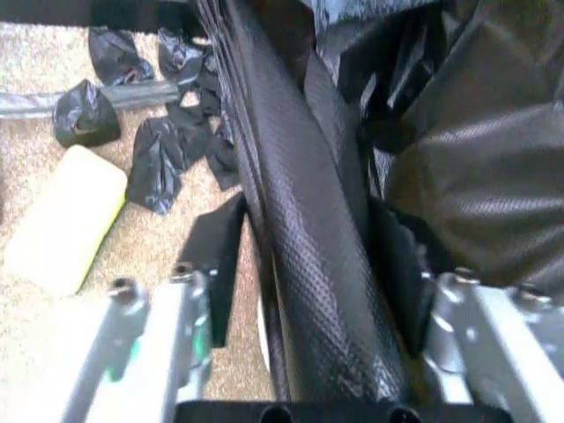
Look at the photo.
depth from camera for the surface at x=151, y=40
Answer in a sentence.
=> It's about 40.7 centimeters away.
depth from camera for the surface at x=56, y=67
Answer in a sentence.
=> It's about 37.6 centimeters away.
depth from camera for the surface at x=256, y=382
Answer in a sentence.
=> It's about 34.0 centimeters away.
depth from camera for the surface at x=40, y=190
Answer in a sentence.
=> It's about 34.8 centimeters away.
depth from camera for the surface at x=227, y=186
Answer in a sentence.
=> It's about 38.8 centimeters away.
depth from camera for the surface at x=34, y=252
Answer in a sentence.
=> It's about 30.6 centimeters away.
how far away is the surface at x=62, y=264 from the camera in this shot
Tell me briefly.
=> 31.0 centimeters or so.
